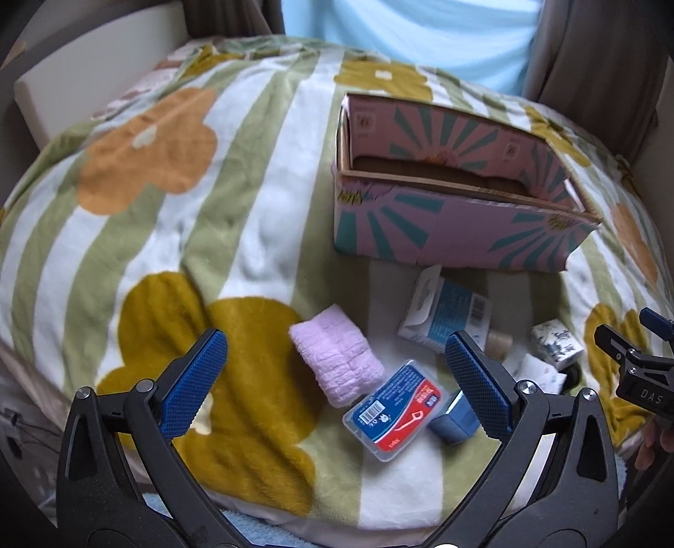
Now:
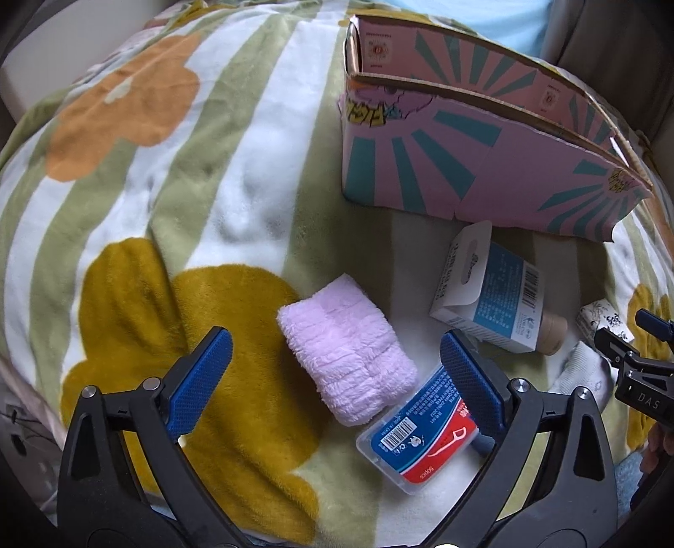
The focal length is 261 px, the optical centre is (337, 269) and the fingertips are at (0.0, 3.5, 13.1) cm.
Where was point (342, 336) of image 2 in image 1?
[332, 342]
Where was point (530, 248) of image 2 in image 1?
[483, 282]
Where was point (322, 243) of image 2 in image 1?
[319, 282]
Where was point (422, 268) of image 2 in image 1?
[391, 300]
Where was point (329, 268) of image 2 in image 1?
[324, 300]
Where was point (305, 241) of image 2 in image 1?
[306, 280]
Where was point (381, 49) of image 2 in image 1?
[367, 121]
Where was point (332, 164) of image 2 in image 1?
[327, 223]
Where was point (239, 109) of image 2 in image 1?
[252, 170]
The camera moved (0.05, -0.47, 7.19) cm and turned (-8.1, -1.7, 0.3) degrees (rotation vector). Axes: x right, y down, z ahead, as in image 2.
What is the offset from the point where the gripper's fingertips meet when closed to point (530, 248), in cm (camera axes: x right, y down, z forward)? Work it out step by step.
Match in image 1: (483, 282)
Lens distortion: too large to triangulate
Depth ≈ 18.0 cm
Right of the camera ≈ 16.8 cm
Down from the camera ≈ -1.8 cm
From the fingertips = (right, down, depth) - fingertips = (16.8, -1.8, 18.0) - (0.0, 3.5, 13.1) = (16.8, -5.3, 4.9) cm
Between the fingers? no
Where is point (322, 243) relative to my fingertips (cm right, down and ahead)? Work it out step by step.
Match in image 1: (319, 282)
Lens distortion: small
Corrected for the turn = (319, 282) rotated by (8.1, 1.7, -0.3) degrees = (327, 245)
Parallax in x = 327 - 322 = 5 px, too small to triangulate
Depth ≈ 18.3 cm
Right of the camera = (x - centre x) × depth / focal length = (322 - 337) × 18.3 / 261 = -1.1 cm
Down from the camera = (y - centre y) × depth / focal length = (243 - 269) × 18.3 / 261 = -1.8 cm
From the fingertips = (right, down, depth) - fingertips = (-1.1, -1.8, 18.3) - (0.0, 3.5, 13.1) = (-1.1, -5.3, 5.2) cm
Between the fingers? no
